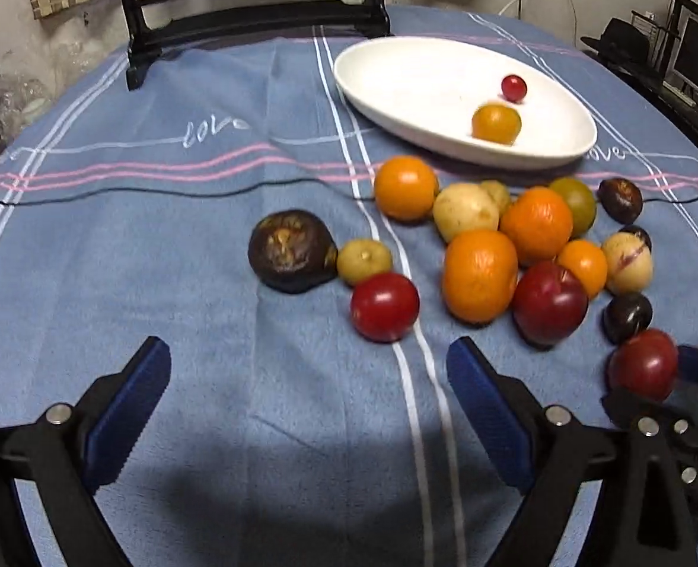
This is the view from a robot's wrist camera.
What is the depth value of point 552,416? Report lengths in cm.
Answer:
That's 7.5 centimeters.
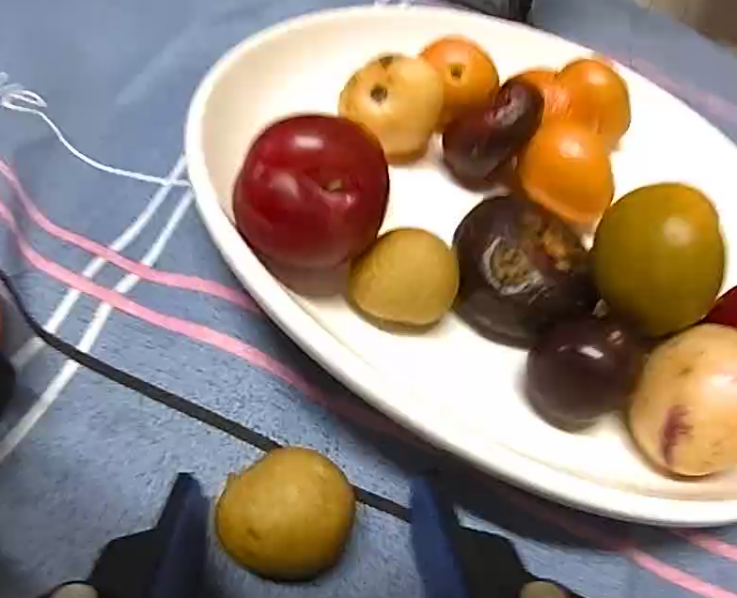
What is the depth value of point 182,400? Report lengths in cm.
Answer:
That's 13.5 centimeters.
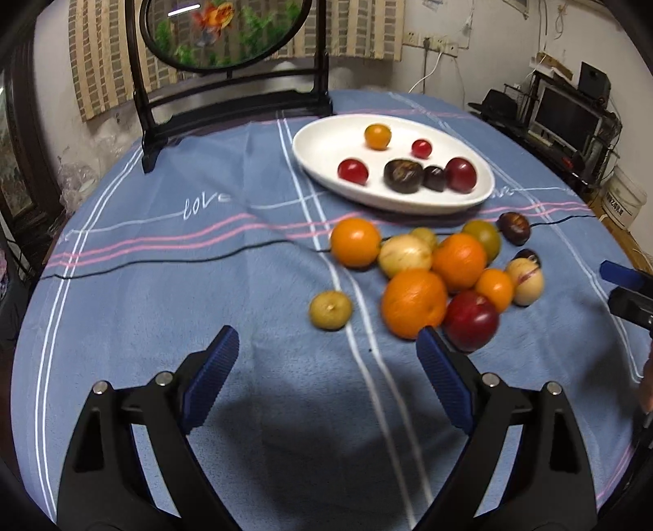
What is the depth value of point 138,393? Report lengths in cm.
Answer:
That's 5.7 centimeters.
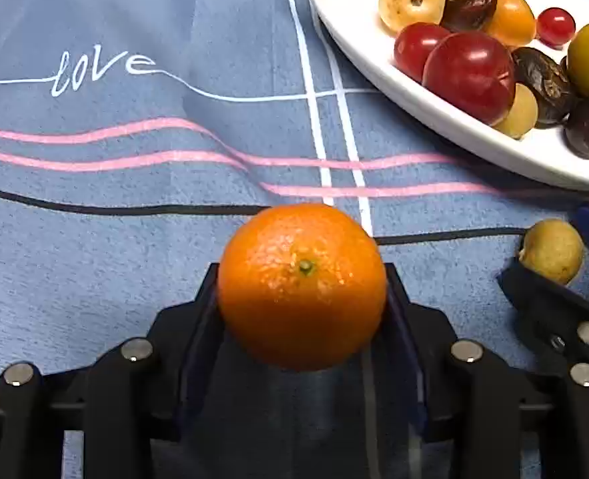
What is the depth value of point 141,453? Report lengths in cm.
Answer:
That's 5.7 centimeters.
